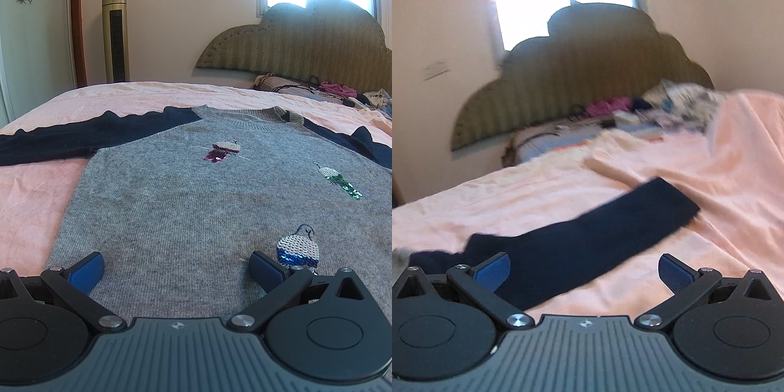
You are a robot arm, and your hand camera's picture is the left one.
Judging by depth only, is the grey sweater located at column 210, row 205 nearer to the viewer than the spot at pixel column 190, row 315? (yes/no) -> No
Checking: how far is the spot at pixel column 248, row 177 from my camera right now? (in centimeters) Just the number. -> 22.4
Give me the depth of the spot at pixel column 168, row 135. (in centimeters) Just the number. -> 28.0
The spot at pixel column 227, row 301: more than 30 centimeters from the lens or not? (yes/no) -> No
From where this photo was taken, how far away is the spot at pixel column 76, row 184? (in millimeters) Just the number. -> 194
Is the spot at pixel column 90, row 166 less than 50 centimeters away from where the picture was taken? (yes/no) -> Yes
